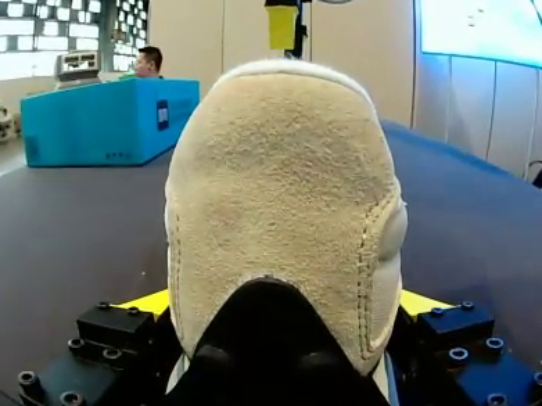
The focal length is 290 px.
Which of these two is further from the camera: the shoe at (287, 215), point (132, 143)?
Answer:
Point (132, 143)
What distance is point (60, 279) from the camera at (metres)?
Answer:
Roughly 0.167 m
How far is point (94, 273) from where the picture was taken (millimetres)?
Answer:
Roughly 179 mm
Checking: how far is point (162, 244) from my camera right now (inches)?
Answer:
Roughly 8.8 in
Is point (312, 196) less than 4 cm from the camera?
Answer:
No
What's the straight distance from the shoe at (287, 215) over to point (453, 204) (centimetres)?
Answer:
Roughly 28.9 cm
